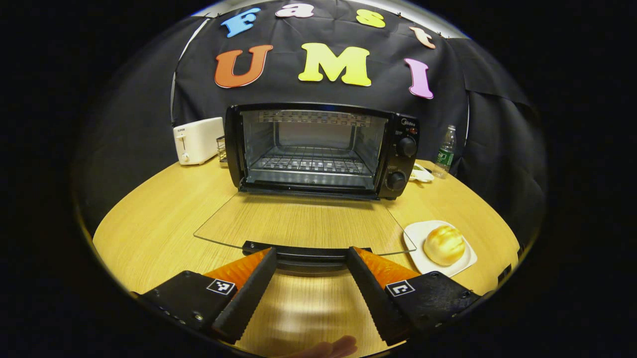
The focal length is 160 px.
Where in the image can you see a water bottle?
(445, 151)

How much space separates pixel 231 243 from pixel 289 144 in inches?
14.20

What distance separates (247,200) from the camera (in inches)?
11.82

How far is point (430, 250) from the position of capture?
0.545 feet

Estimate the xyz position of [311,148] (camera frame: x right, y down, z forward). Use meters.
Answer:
(-0.016, -0.117, 0.472)

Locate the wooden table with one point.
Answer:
(164, 218)

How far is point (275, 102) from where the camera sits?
0.222 m

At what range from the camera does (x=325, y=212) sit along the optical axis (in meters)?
0.284

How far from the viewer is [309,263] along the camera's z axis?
0.151m

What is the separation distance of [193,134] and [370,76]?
2.655 feet

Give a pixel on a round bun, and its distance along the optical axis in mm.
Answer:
[444,245], 152 mm

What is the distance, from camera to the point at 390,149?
254 mm

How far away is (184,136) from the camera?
0.363 meters

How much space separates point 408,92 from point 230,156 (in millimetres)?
870

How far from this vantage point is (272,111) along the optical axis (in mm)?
233

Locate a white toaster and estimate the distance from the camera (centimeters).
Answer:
[198, 140], 40.0 centimeters

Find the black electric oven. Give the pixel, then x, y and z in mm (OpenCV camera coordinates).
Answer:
[318, 149], at (7, -113, 472)

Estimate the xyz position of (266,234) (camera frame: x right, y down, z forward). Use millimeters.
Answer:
(-76, 92, 223)

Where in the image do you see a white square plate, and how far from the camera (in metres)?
(415,236), 0.214 metres

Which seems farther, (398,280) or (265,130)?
(265,130)

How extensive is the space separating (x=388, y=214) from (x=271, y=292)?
0.824ft

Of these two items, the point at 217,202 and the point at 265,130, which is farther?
the point at 265,130

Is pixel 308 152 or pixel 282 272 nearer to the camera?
pixel 282 272
